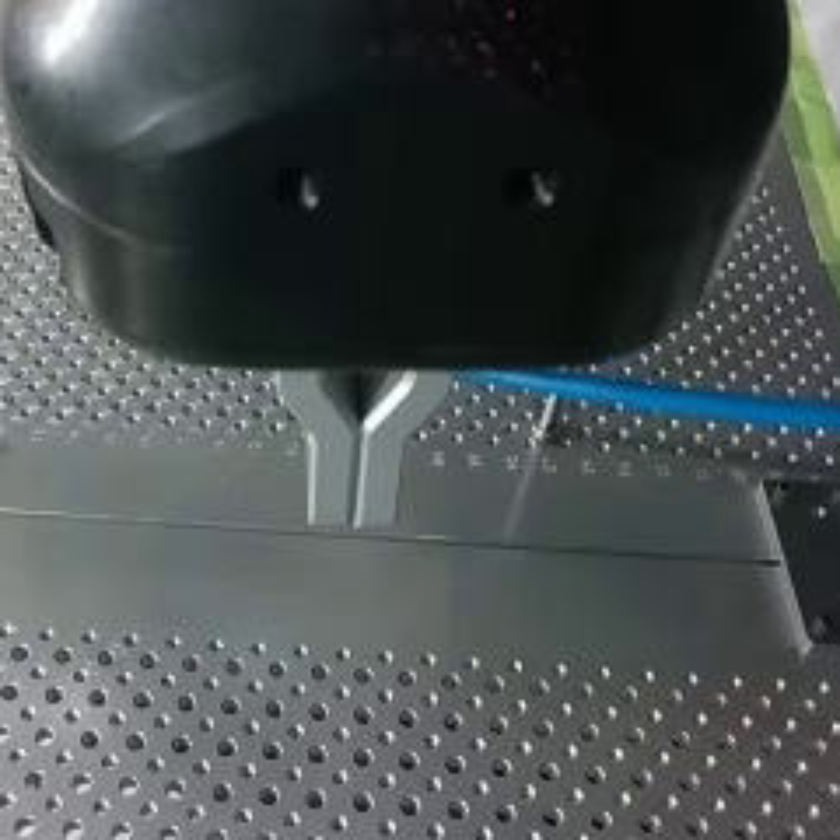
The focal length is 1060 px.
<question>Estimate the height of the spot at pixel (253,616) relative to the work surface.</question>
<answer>0.0 cm</answer>
